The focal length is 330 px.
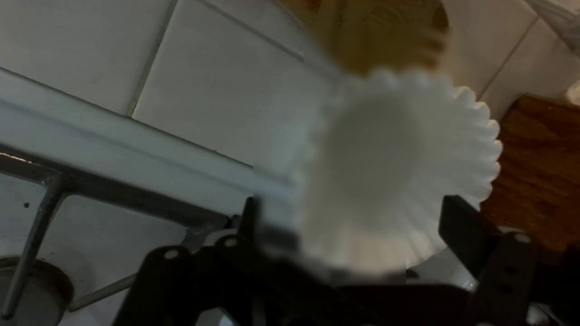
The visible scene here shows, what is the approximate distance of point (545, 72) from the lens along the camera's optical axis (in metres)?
0.279

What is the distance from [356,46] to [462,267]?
0.272m

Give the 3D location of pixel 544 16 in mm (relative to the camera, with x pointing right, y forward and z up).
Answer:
(192, 253, 114)

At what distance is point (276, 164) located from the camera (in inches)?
9.80

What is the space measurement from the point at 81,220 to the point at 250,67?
0.175m

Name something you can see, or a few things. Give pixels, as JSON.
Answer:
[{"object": "filter", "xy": [376, 159]}]

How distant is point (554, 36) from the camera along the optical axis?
26.5 cm

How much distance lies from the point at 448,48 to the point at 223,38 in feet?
0.533

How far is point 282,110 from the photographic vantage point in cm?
23.1

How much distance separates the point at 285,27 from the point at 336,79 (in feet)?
0.165

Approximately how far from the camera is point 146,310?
84mm

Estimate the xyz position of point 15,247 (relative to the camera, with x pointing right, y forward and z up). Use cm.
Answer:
(-21.1, 25.3, -6.2)

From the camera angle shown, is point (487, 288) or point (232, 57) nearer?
point (487, 288)

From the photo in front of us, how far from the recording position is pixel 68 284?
0.879 feet

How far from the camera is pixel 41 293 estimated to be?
24.2cm

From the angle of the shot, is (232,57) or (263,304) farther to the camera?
(232,57)

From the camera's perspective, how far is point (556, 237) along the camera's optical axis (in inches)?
8.21

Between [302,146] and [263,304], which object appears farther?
[302,146]
